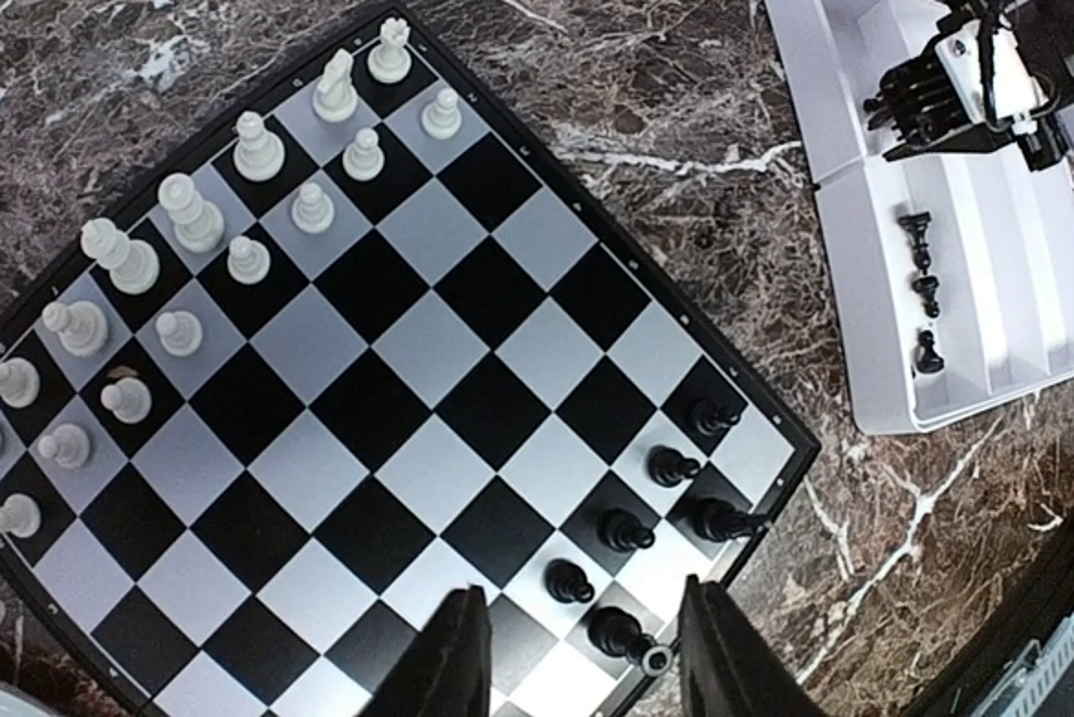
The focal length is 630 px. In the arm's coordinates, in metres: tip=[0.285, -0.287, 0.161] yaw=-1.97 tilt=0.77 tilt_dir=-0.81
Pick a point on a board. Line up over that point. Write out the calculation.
Board: pixel (409, 419)
Going straight down, the gripper lands at: (454, 525)
Error right in the image ≈ -0.016 m
Error up in the image ≈ 0.039 m
Image right, in the arm's axes = (cos(yaw), sin(yaw)) = (cos(-1.97), sin(-1.97)) = (-0.389, -0.921)
Image up, in the arm's axes = (-sin(yaw), cos(yaw)) = (0.921, -0.389)
Move = error right × image right + error up × image up = -0.016 × (-0.389, -0.921) + 0.039 × (0.921, -0.389) = (0.042, 0.000) m
Goal = tip + move = (0.285, -0.287) + (0.042, 0.000) = (0.327, -0.287) m
Length of the move = √(0.042² + 0.000²) = 0.042 m
Lined up to begin with (within 0.02 m)? 0.042 ≥ 0.02, so no
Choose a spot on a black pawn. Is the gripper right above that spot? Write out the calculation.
Black pawn: pixel (669, 468)
Going straight down, the gripper lands at: (454, 525)
Error right in the image ≈ 0.081 m
Error up in the image ≈ 0.019 m
Image right, in the arm's axes = (cos(yaw), sin(yaw)) = (cos(-1.97), sin(-1.97)) = (-0.389, -0.921)
Image up, in the arm's axes = (-sin(yaw), cos(yaw)) = (0.921, -0.389)
Move = error right × image right + error up × image up = 0.081 × (-0.389, -0.921) + 0.019 × (0.921, -0.389) = (-0.014, -0.082) m
Goal = tip + move = (0.285, -0.287) + (-0.014, -0.082) = (0.271, -0.369) m
Length of the move = √((-0.014)² + (-0.082)²) = 0.083 m
Lined up (within 0.02 m)? 0.083 ≥ 0.02, so no
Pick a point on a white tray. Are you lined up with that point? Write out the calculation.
White tray: pixel (1019, 327)
Going straight down, the gripper lands at: (454, 525)
Error right in the image ≈ 0.357 m
Error up in the image ≈ 0.085 m
Image right, in the arm's axes = (cos(yaw), sin(yaw)) = (cos(-1.97), sin(-1.97)) = (-0.389, -0.921)
Image up, in the arm's axes = (-sin(yaw), cos(yaw)) = (0.921, -0.389)
Move = error right × image right + error up × image up = 0.357 × (-0.389, -0.921) + 0.085 × (0.921, -0.389) = (-0.061, -0.362) m
Goal = tip + move = (0.285, -0.287) + (-0.061, -0.362) = (0.224, -0.649) m
Length of the move = √((-0.061)² + (-0.362)²) = 0.367 m
Lined up (within 0.02 m)? 0.367 ≥ 0.02, so no
